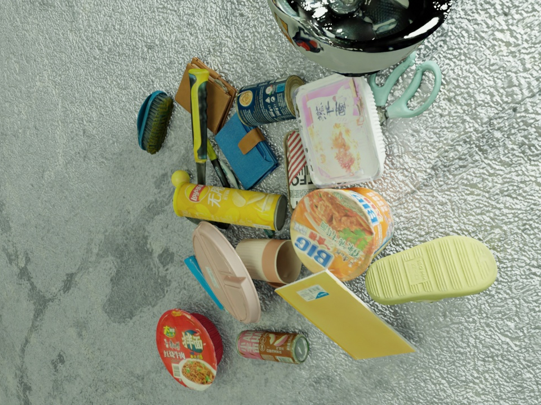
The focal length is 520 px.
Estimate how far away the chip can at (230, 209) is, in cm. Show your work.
Edge pixels: (173, 199), (287, 213)
Physical size across the view ≈ 22.1 cm
Size in pixels = √((287 − 173)² + (213 − 199)²) = 115 px
Depth = focal length × physical size ÷ size in pixels = 520 × 22.1 ÷ 115 = 99.9 cm
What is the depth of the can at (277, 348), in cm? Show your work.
Edge pixels: (236, 342), (308, 349)
Physical size across the view ≈ 14.5 cm
Size in pixels = √((308 − 236)² + (349 − 342)²) = 72 px
Depth = focal length × physical size ÷ size in pixels = 520 × 14.5 ÷ 72 = 104.7 cm
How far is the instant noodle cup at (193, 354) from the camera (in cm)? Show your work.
Edge pixels: (189, 312), (189, 388)
Physical size across the view ≈ 17.6 cm
Size in pixels = 388 − 312 = 76 px
Depth = focal length × physical size ÷ size in pixels = 520 × 17.6 ÷ 76 = 120.4 cm
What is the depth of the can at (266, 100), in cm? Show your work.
Edge pixels: (235, 98), (305, 83)
Physical size across the view ≈ 12.6 cm
Size in pixels = √((305 − 235)² + (98 − 83)²) = 72 px
Depth = focal length × physical size ÷ size in pixels = 520 × 12.6 ÷ 72 = 91.0 cm
